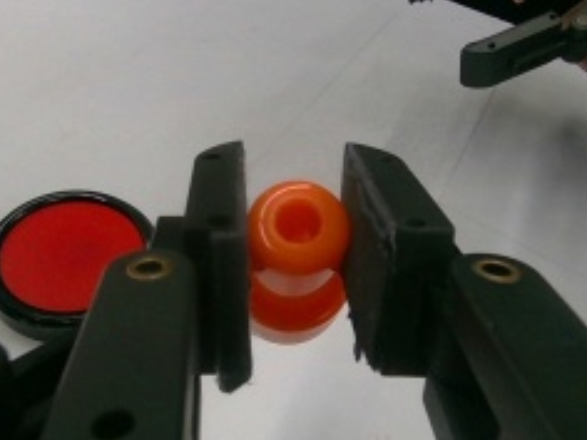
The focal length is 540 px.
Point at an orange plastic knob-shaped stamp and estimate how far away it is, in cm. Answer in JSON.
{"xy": [297, 217], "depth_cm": 10.6}
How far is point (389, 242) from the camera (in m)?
0.084
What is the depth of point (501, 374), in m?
0.062
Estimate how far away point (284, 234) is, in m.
0.106
